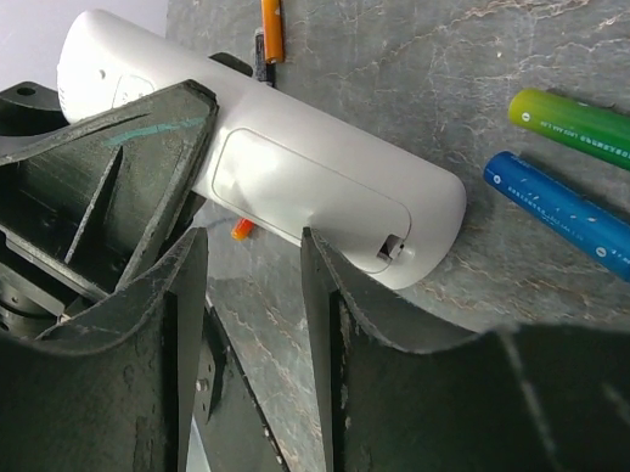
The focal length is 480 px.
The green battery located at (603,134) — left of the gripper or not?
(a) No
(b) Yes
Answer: a
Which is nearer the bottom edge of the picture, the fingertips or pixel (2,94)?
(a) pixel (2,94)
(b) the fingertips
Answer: b
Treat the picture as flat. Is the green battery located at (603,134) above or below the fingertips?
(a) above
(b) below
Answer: a
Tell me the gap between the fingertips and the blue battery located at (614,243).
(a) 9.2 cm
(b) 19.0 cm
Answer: a
